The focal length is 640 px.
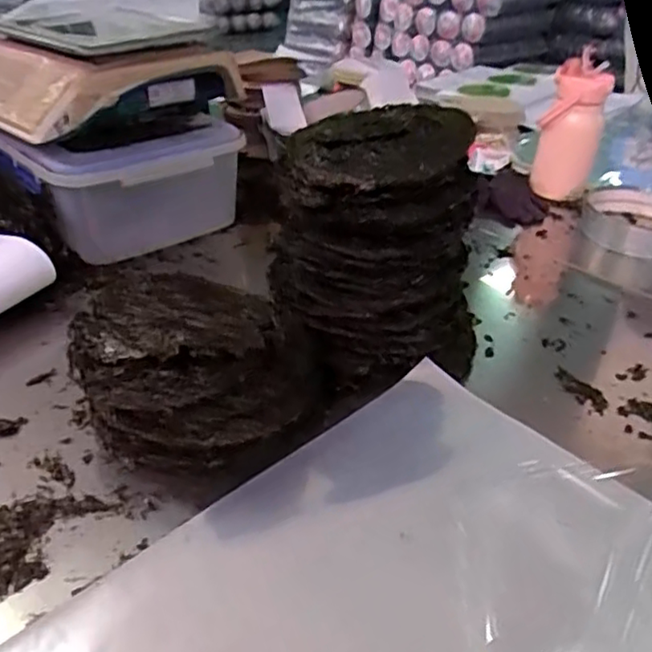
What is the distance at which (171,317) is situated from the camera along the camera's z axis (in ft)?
2.005

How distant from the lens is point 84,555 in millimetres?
505

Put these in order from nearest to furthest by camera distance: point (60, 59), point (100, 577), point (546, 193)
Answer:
point (100, 577) → point (60, 59) → point (546, 193)

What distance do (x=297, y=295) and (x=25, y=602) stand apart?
1.293 feet

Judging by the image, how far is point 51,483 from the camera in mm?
564

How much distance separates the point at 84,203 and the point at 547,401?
63.8 cm

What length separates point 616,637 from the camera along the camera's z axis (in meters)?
0.465

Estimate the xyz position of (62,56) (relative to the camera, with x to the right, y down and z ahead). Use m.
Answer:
(-0.338, -0.345, 0.818)

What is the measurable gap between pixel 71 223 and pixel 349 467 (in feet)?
1.849

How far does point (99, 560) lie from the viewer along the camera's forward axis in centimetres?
49.9

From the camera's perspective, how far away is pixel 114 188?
0.836 m

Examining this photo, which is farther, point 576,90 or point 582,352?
point 576,90

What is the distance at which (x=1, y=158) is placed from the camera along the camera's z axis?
3.160ft

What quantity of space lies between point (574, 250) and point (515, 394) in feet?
1.390

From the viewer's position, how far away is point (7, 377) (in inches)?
27.28

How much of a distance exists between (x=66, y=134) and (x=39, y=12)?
34.6 centimetres

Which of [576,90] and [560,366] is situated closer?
[560,366]

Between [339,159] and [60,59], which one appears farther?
[60,59]

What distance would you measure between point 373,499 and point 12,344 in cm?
46.0

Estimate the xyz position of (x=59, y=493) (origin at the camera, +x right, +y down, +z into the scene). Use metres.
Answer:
(-0.232, 0.146, 0.556)

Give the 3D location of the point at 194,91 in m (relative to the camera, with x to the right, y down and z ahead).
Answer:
(-0.192, -0.343, 0.932)

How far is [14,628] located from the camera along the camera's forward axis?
456 millimetres

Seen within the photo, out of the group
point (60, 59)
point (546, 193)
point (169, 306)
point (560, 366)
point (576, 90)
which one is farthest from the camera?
point (546, 193)
